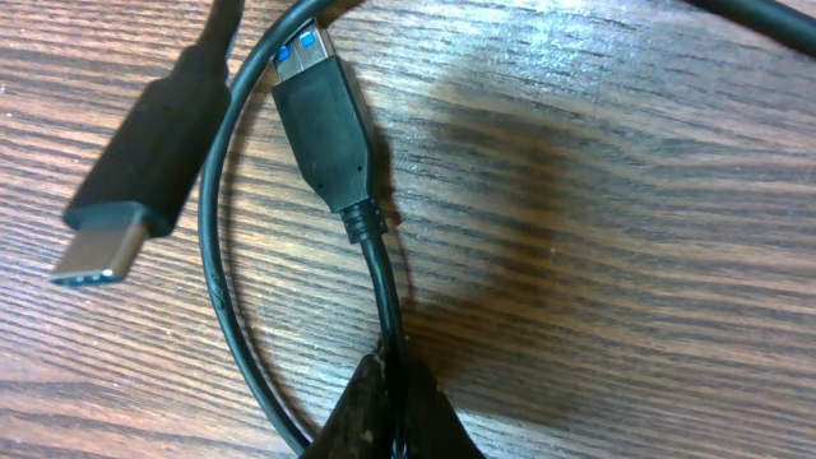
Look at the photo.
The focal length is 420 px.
How far does the silver connector at [307, 50] extend at its longest (cm)? Answer in a sentence. The longest side of the silver connector at [307, 50] is approximately 1.3 centimetres.
Give me the depth of the silver connector at [307, 50]. Report lengths in cm. Answer in a sentence. The distance from the camera to the silver connector at [307, 50] is 8.4 centimetres.
